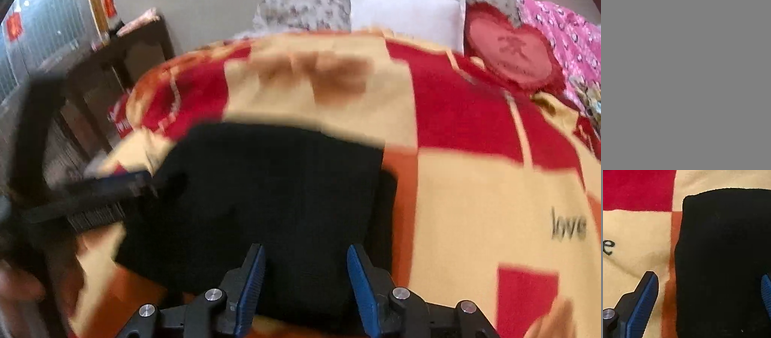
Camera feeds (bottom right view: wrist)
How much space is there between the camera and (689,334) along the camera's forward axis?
119 millimetres

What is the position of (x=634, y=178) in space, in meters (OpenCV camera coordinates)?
(-0.066, -0.089, 0.221)

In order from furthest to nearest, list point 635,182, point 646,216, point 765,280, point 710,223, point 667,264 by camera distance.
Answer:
point 635,182
point 646,216
point 667,264
point 710,223
point 765,280

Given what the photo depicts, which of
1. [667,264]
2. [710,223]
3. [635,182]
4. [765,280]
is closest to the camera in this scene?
[765,280]

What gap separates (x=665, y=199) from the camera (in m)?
0.209

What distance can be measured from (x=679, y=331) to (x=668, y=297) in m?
0.034

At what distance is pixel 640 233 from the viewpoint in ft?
0.607

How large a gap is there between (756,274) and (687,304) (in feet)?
0.157

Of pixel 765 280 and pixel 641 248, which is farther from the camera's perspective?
pixel 641 248

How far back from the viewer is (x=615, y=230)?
0.185m

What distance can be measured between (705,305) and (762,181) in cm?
16.7

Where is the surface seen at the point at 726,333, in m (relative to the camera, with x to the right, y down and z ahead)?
(0.022, 0.049, 0.112)

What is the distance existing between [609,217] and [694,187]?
0.100 meters

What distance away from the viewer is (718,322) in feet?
0.379

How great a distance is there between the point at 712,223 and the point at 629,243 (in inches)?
3.35

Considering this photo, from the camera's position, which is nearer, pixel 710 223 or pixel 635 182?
pixel 710 223

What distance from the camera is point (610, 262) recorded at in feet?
0.550

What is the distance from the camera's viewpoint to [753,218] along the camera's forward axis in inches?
4.97

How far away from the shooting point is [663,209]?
0.665 feet

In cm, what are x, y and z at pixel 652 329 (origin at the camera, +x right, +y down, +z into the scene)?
(-2.7, 5.7, 14.0)

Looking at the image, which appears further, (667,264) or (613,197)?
(613,197)

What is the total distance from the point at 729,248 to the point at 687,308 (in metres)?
0.047

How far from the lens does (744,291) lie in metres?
0.119
